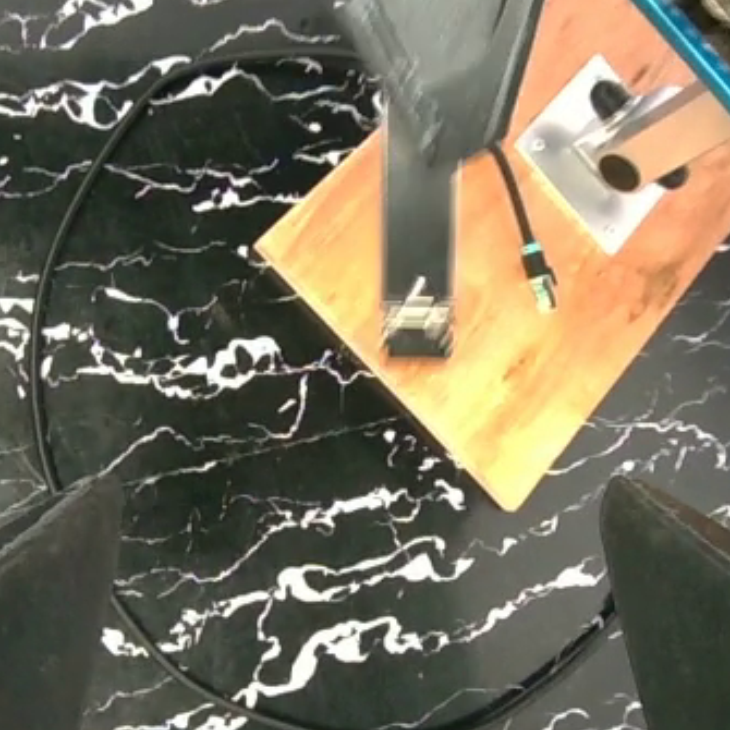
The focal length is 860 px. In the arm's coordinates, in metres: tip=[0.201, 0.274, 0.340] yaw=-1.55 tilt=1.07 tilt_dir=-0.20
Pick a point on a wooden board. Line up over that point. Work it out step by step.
Wooden board: at (528, 373)
Spot straight below the gripper: (134, 512)
Error right in the image ≈ 0.233 m
Error up in the image ≈ 0.085 m
Image right, in the arm's axes = (cos(yaw), sin(yaw)) = (cos(-1.55), sin(-1.55)) = (0.021, -1.000)
Image up, in the arm's axes = (-sin(yaw), cos(yaw)) = (1.000, 0.021)
Move = error right × image right + error up × image up = 0.233 × (0.021, -1.000) + 0.085 × (1.000, 0.021) = (0.090, -0.231) m
Goal = tip + move = (0.201, 0.274) + (0.090, -0.231) = (0.291, 0.043) m
Distance to move = √(0.090² + (-0.231)²) = 0.248 m
Lined up already (within 0.02 m)? 0.248 ≥ 0.02, so no
